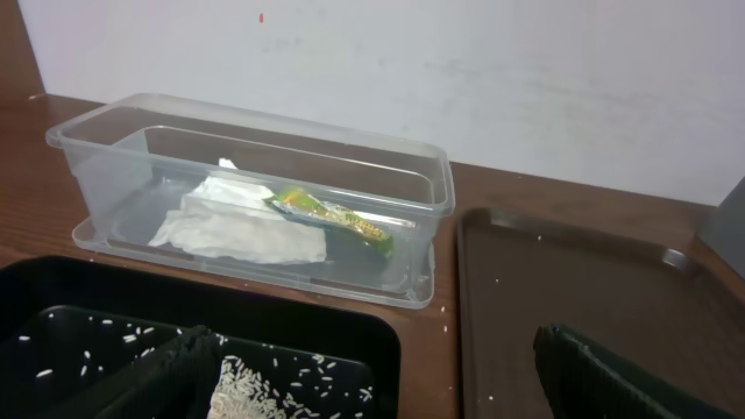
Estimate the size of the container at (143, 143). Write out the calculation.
Physical size ≈ 29.6 cm
Opposite edges: (69, 162), (436, 229)
Apparent size = √((436 - 69)² + (229 - 162)²) = 373 px
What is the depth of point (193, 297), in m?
0.27
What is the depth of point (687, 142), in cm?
59.5
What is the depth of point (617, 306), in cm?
37.8
